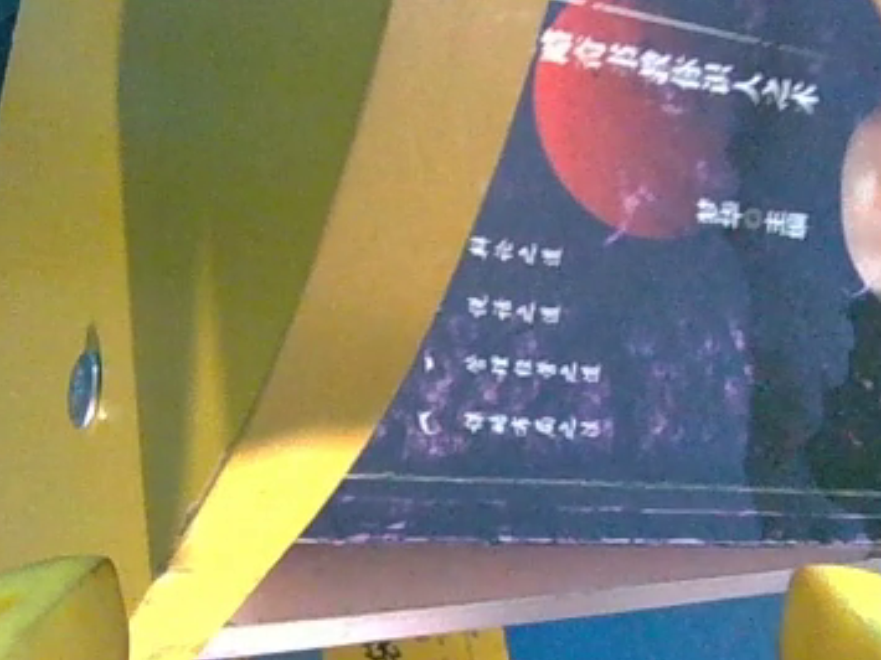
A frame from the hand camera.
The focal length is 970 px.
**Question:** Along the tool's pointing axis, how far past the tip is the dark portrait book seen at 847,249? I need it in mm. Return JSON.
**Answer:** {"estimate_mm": 74}

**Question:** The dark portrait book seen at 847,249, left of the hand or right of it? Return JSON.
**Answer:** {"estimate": "right"}

